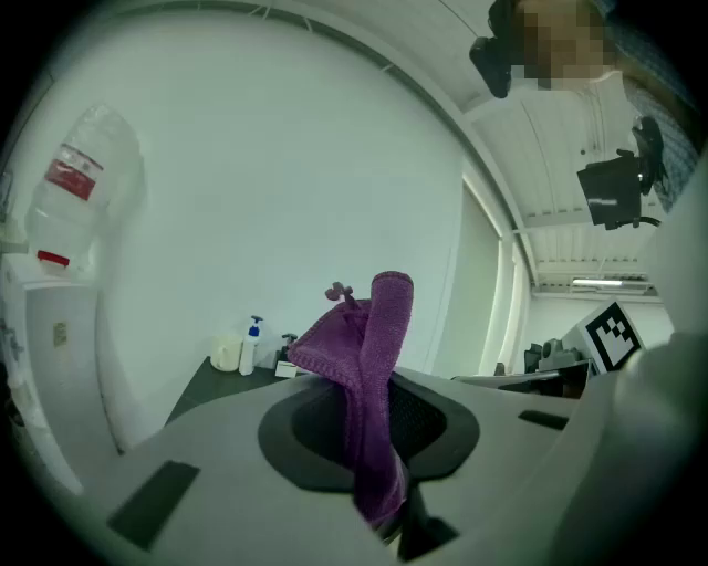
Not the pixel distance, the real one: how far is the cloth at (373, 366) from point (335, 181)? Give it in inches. 27.4 in.
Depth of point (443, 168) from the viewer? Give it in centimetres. 99.1 cm.
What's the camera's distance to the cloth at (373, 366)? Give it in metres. 0.081 m.
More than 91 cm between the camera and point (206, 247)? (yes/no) No.
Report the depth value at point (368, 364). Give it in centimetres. 8.2 cm.
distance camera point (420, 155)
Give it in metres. 0.868 m.
